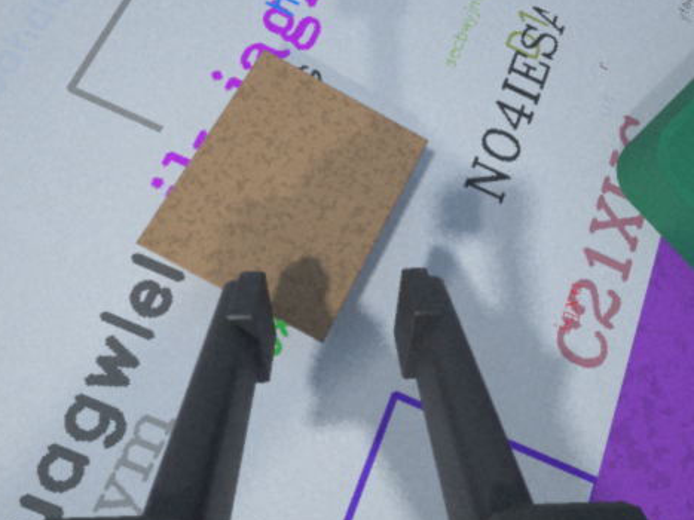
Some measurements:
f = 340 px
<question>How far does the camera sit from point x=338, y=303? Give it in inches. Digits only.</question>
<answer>4.7</answer>
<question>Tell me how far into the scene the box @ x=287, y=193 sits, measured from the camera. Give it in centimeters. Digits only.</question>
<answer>12.4</answer>
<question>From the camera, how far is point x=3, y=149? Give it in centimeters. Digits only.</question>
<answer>13.9</answer>
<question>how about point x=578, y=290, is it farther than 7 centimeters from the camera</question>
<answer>yes</answer>
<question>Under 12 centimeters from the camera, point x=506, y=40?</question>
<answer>no</answer>
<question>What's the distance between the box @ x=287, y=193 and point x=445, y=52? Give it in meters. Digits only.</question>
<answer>0.117</answer>
